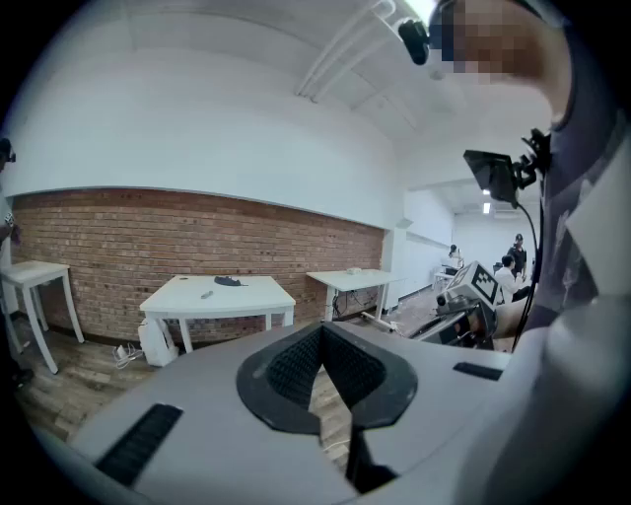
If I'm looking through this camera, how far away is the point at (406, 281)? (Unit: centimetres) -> 280.4 centimetres
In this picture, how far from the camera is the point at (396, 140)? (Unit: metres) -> 2.117 metres
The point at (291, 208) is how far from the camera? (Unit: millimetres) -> 1456 millimetres
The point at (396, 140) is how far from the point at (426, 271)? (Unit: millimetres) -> 3211 millimetres
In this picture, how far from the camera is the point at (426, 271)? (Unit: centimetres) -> 343.9 centimetres
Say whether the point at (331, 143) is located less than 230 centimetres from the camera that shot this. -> yes
